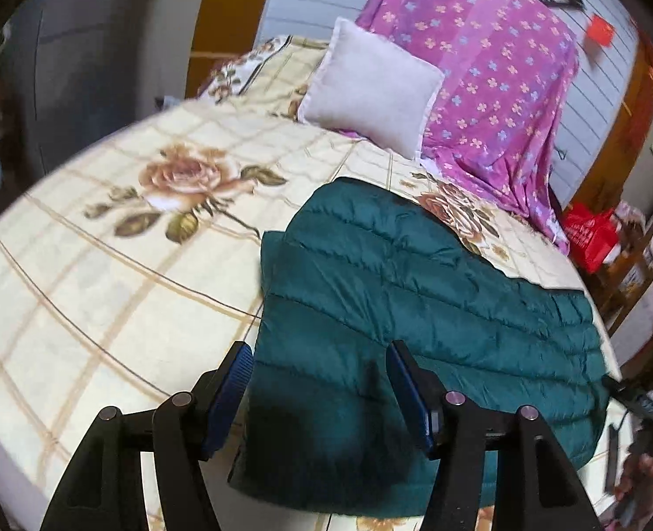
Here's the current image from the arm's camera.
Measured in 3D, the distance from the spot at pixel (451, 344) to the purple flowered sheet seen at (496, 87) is 106.5 centimeters.
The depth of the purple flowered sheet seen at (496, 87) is 69.6 centimeters.
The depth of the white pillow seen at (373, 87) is 65.2 centimeters.
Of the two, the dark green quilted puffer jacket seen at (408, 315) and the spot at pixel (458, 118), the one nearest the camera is the dark green quilted puffer jacket seen at (408, 315).
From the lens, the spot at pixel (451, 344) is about 15.6 centimeters away.
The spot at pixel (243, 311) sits 22.8 centimeters from the camera.
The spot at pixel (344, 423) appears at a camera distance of 11.2 centimeters.
